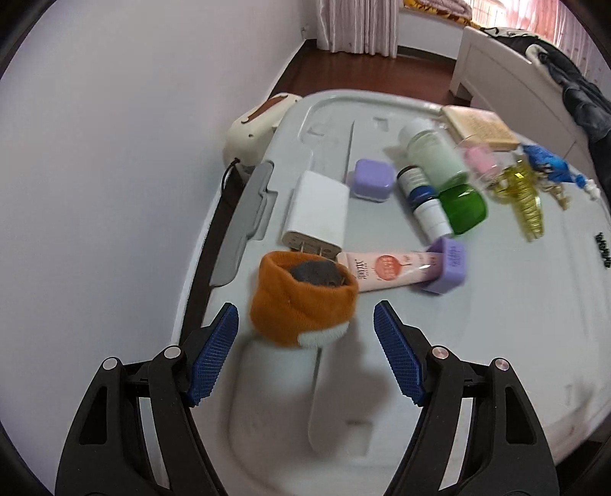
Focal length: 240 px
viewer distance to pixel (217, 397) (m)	0.114
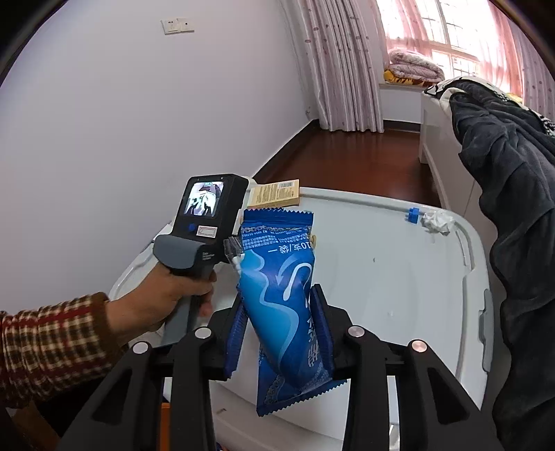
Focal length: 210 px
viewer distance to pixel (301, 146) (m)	1.582
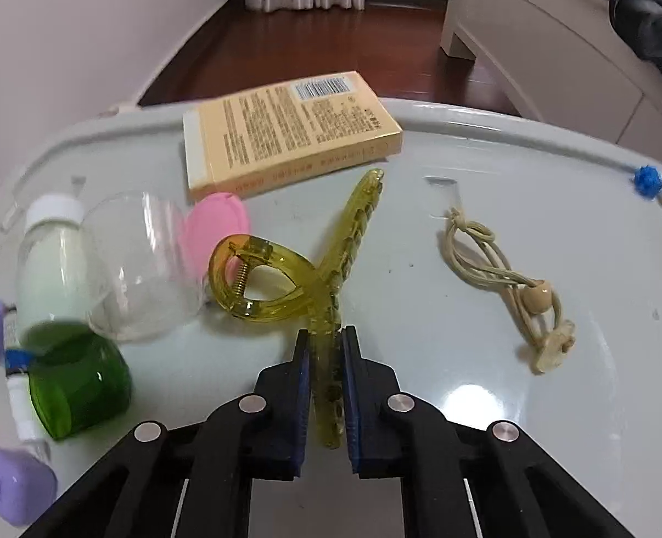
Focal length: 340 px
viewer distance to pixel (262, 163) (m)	0.146
